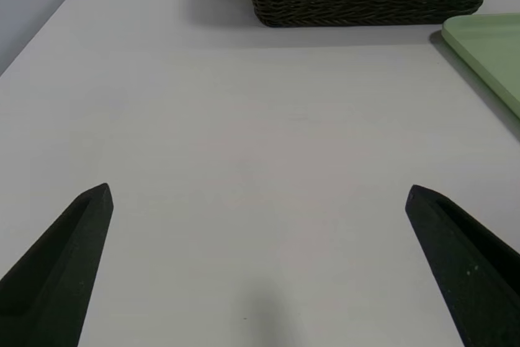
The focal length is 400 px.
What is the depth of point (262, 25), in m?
0.440
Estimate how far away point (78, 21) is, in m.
0.471
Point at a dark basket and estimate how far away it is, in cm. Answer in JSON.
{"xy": [293, 2], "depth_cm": 40.9}
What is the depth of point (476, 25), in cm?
39.9
